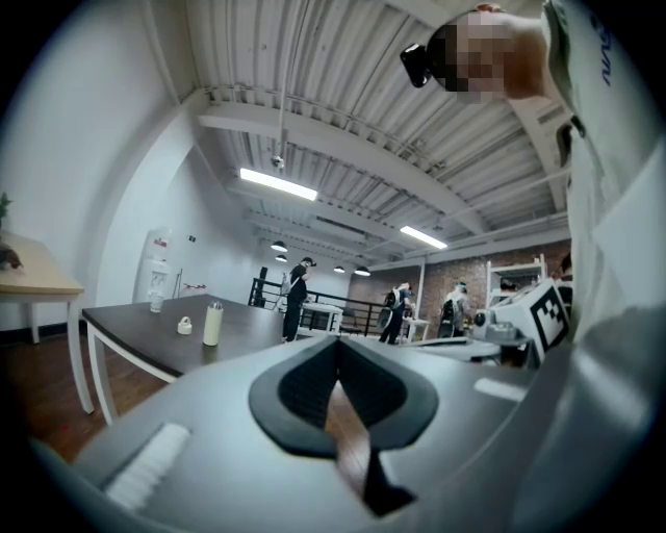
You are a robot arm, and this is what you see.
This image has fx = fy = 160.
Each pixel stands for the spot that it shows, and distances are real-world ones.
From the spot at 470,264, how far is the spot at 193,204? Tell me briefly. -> Roughly 18.7 ft in a straight line.
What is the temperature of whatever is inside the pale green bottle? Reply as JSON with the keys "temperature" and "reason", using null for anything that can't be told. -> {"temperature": null, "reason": "The photo can't show how warm or cold the contents are."}
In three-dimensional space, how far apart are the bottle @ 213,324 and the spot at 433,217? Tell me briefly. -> 12.5 ft or so.
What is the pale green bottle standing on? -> The pale green bottle is standing on a dark-topped table.
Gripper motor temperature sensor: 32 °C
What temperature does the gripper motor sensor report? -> The gripper motor sensor reports 32 °C.
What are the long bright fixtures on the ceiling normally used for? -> They are normally used to light up the room.
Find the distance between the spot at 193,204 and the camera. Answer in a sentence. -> It's 6.6 ft away.
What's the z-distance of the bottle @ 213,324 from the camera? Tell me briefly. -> Depth: 1.6 ft.
